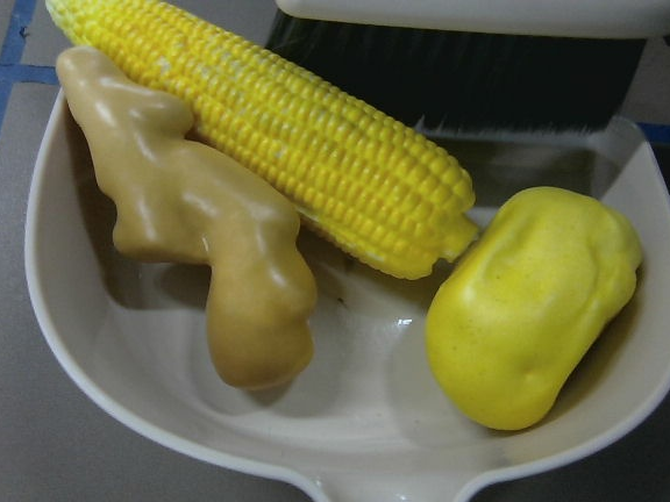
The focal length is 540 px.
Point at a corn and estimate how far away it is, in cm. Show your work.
Position in the image: (368, 183)
Edges: (235, 158), (295, 64)
Size in the image = √((295 − 235)² + (158 − 64)²) = 112 px
Actual size ≈ 3.8 cm
Depth = focal length × actual size / size in the image = 540 × 3.8 / 112 = 18.3 cm
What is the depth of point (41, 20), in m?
0.255
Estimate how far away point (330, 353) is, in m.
0.207
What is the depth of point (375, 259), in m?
0.185
